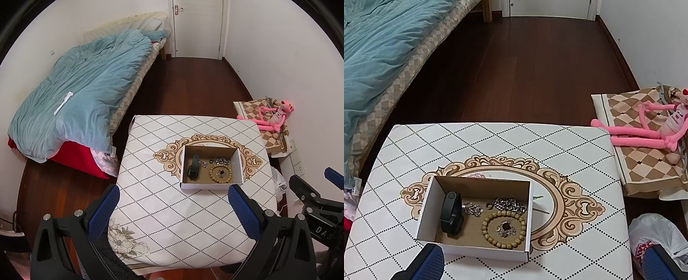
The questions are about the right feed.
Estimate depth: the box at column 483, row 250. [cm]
32.2 cm.

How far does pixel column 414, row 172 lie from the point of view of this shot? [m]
0.500 m.

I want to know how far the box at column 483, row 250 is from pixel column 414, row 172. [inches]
10.5 in.

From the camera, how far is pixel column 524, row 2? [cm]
214.2 cm.

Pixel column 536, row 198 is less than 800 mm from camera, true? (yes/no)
Yes.

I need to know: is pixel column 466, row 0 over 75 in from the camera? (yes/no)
No.

